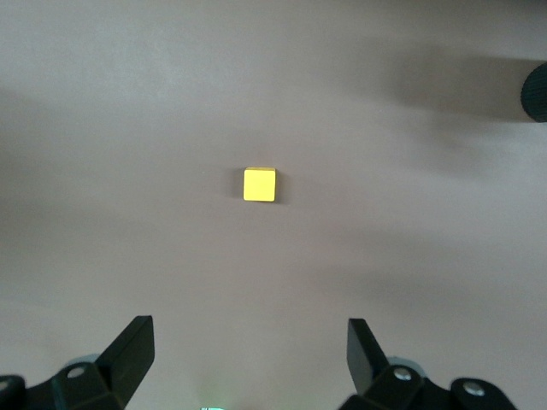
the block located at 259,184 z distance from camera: 0.530 meters
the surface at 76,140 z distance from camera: 0.574 meters
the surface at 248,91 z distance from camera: 0.547 meters
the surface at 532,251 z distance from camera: 0.588 meters
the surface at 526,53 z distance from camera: 0.520 meters
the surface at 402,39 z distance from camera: 0.522 meters
